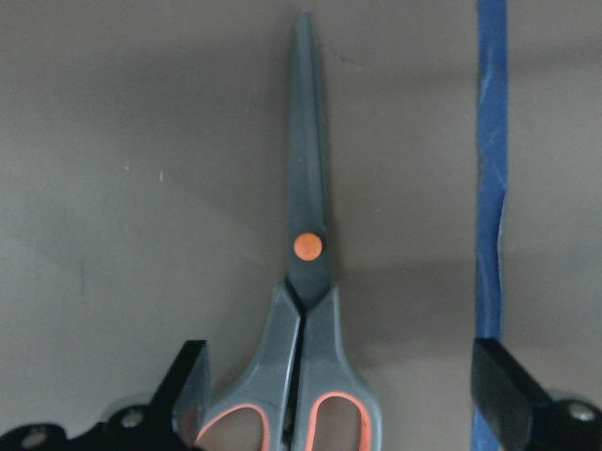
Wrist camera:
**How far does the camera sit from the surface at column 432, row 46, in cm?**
I'd estimate 15.6 cm.

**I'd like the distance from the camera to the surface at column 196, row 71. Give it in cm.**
It's about 15.9 cm away.

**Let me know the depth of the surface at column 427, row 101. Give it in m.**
Looks like 0.159 m.

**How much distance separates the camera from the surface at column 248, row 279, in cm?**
Close to 17.0 cm.

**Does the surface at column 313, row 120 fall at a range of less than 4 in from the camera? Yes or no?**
no

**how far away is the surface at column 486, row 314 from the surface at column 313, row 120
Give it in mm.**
Just about 100 mm.

